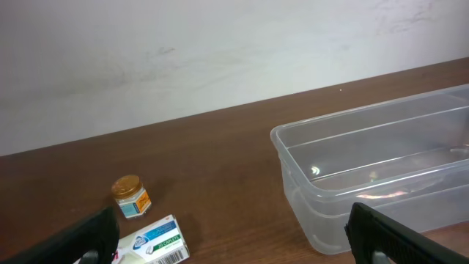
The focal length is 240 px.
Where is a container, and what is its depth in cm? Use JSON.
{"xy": [378, 155], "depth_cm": 34.8}
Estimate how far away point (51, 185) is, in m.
0.437
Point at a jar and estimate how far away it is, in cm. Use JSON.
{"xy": [129, 193], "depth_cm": 31.3}
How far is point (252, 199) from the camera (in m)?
0.334
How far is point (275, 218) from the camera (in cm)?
30.0
